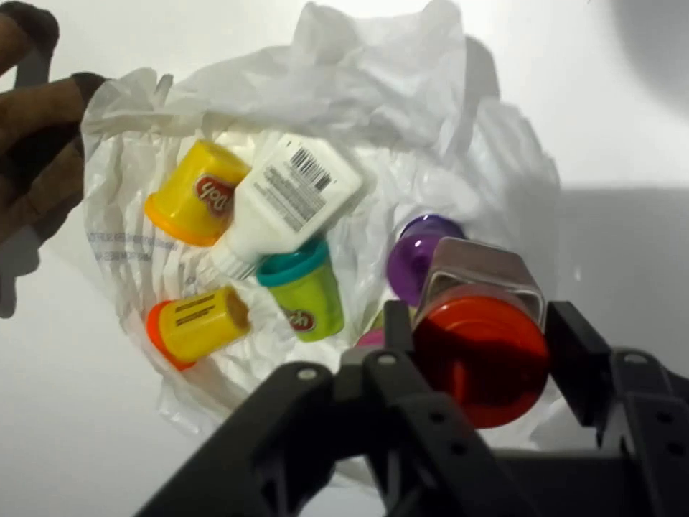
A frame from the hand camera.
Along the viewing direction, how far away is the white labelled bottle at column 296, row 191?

32.5 centimeters

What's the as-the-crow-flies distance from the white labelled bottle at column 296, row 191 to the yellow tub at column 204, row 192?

6.0 centimeters

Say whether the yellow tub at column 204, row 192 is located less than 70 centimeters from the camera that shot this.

yes

